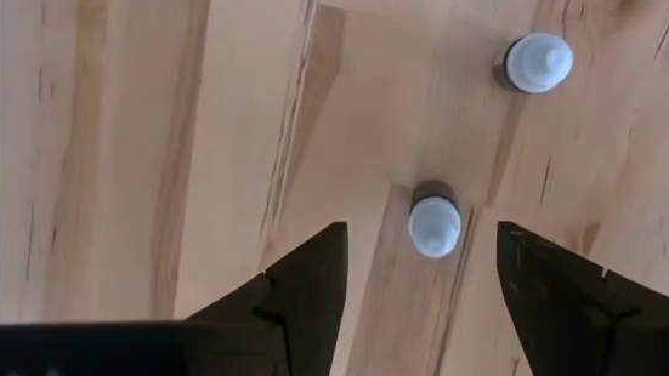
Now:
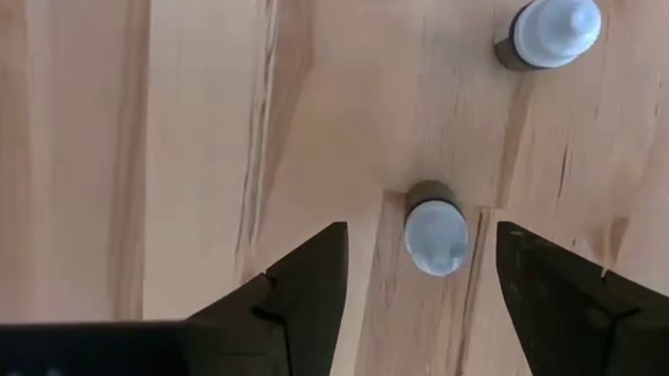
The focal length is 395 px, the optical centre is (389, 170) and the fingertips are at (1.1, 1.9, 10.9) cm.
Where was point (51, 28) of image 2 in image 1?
[124, 27]
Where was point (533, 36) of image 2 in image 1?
[519, 67]
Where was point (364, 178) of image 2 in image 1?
[375, 173]
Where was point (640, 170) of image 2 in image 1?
[613, 183]
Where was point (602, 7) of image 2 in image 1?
[586, 43]
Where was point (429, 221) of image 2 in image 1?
[428, 213]
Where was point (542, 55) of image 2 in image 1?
[526, 82]
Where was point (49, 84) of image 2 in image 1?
[118, 75]
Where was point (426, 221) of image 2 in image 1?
[426, 213]
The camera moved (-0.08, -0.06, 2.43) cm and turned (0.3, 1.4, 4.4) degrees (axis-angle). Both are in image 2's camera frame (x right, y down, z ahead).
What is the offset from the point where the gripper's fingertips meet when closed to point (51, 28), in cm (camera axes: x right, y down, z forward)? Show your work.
In image 1: (124, 27)
Lens distortion: small
Without the rotation = (124, 27) rotated by (-0.3, -1.4, -4.4) degrees = (100, 48)
Disparity in x = 100 - 51 = 49 px
Pixels from centre = 100 - 389 = -289 px
Depth = (focal length * move right - pixels from centre * move ahead) / disparity = (395 * (-0.08) - (-289) * 2.43) / 49 = (-31.6 - (-702.27)) / 49 = 670.67 / 49 = 13.7 cm
Right of the camera: about -11.9 cm
Down from the camera: about -5.0 cm
Offset = (right, down, depth) - fingertips = (-11.9, -5.0, 13.7) - (1.1, 1.9, 10.9) = (-13.0, -6.9, 2.8) cm
Between the fingers? no
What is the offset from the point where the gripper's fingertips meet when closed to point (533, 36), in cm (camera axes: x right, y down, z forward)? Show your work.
In image 1: (519, 67)
Lens distortion: small
Without the rotation = (519, 67) rotated by (-0.3, -1.4, -4.4) degrees = (500, 61)
Disparity in x = 500 - 533 = -33 px
Pixels from centre = 500 - 389 = 111 px
Depth = (focal length * move right - pixels from centre * move ahead) / disparity = (395 * (-0.08) - 111 * 2.43) / (-33) = (-31.6 - 269.73) / (-33) = -301.33 / (-33) = 9.1 cm
Right of the camera = (x - centre x) * depth / focal length = (533 - 389) * 9.1 / 395 = 3.3 cm
Down from the camera = (y - centre y) * depth / focal length = (36 - 170) * 9.1 / 395 = -3.1 cm
Offset = (right, down, depth) - fingertips = (3.3, -3.1, 9.1) - (1.1, 1.9, 10.9) = (2.2, -5.0, -1.8) cm
Between the fingers? no
